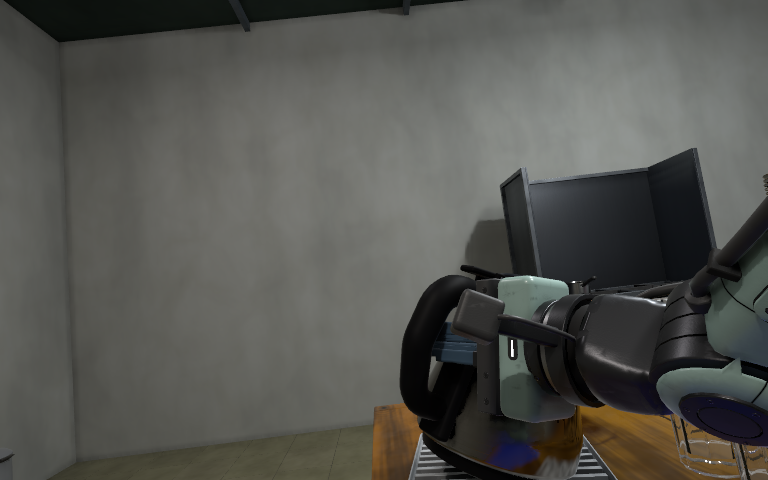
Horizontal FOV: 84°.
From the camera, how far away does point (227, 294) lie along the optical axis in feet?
9.800

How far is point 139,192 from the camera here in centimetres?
305.6

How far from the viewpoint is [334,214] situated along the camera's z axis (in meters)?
3.058

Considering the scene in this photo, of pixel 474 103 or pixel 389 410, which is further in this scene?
pixel 474 103

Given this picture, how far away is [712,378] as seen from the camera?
0.605 ft

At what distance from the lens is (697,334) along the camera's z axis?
0.196 meters

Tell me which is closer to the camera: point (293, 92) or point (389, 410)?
point (389, 410)

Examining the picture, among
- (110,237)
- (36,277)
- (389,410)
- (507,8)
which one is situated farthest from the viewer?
(507,8)

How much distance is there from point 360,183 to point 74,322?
2211mm

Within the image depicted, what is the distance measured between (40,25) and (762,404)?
4.089 m

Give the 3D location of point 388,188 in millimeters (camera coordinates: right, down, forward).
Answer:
(33, -373, 3083)

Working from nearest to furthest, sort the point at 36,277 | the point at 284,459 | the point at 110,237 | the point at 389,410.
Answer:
the point at 389,410, the point at 284,459, the point at 36,277, the point at 110,237

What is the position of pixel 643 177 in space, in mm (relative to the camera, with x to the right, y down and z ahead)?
(1745, -420, 2862)

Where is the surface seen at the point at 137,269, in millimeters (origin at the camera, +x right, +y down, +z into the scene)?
(-1736, 208, 2997)

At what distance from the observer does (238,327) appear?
296.4 cm

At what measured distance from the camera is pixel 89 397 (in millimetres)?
2901

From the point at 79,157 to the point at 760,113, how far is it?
503.0cm

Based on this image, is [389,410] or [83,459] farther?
[83,459]

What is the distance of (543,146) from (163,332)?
301.9cm

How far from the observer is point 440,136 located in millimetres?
3130

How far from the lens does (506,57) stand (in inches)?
126.08

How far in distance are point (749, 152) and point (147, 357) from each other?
15.021ft

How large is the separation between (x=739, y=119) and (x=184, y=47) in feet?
13.701
